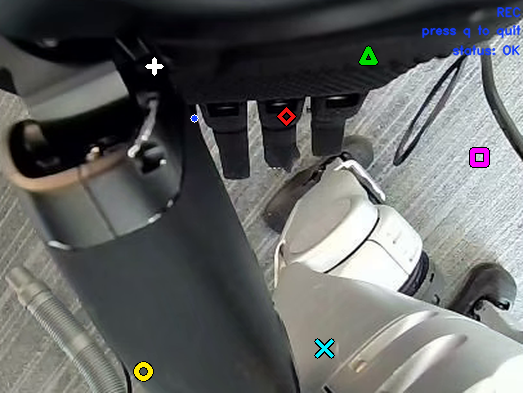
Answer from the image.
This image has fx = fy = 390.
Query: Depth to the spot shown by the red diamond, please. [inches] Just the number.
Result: 5
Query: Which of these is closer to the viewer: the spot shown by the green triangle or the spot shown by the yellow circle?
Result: spot shown by the green triangle
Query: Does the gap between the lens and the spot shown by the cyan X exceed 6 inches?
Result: Yes
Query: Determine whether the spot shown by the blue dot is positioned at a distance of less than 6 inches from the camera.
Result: Yes
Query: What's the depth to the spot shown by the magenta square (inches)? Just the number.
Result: 24
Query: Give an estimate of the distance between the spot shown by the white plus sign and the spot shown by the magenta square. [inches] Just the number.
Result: 25
